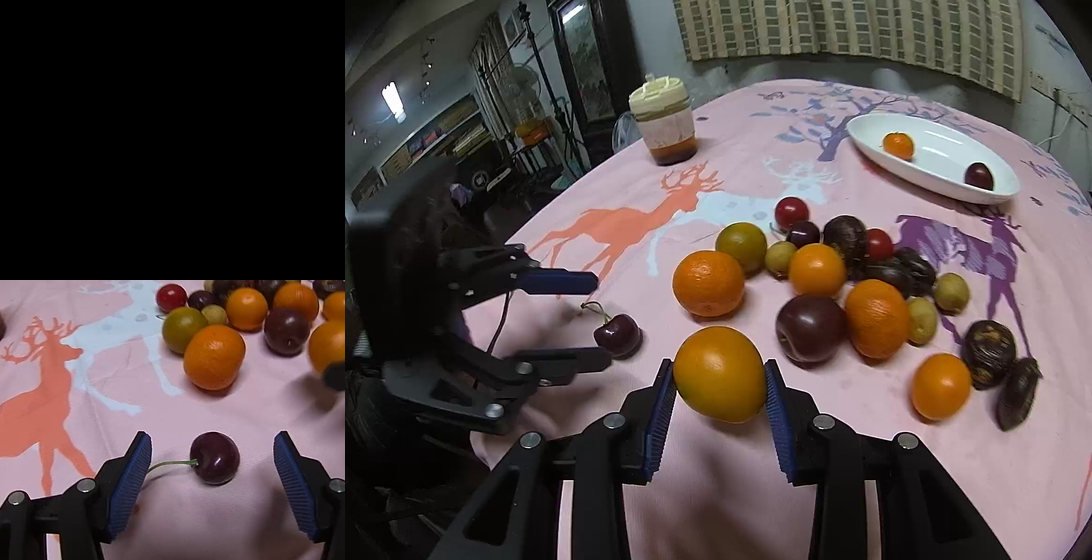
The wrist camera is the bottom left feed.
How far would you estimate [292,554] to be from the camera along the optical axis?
11.0 cm

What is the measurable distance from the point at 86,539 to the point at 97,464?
0.323 ft

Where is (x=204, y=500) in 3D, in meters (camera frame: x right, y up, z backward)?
(0.017, -0.046, -0.136)

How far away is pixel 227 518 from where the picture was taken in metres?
0.129

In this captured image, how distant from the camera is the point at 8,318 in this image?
26.9 cm

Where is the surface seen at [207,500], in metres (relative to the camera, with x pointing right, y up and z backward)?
(0.018, -0.046, -0.135)

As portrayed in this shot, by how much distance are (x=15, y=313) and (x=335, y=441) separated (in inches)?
15.07

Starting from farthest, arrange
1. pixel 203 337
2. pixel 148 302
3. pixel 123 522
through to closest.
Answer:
pixel 148 302 → pixel 203 337 → pixel 123 522

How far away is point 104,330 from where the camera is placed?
0.746 feet

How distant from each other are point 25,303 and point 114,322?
6.67 inches

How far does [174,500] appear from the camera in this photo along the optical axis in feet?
0.454

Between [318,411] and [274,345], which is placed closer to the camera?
[318,411]

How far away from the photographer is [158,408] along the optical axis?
17.3cm

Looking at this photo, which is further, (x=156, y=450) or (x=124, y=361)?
(x=124, y=361)

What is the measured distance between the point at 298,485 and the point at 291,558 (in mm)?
61

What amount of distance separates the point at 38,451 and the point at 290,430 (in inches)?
6.95

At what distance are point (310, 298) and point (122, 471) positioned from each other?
20.1cm

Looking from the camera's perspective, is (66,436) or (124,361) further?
(124,361)

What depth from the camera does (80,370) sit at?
20.1cm

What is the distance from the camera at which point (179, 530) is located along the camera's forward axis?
0.424 ft

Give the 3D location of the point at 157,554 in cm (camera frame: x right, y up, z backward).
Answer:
(-1.1, -7.4, -12.4)

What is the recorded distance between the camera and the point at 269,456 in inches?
5.71

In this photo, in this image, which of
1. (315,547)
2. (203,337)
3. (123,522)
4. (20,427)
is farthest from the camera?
(20,427)
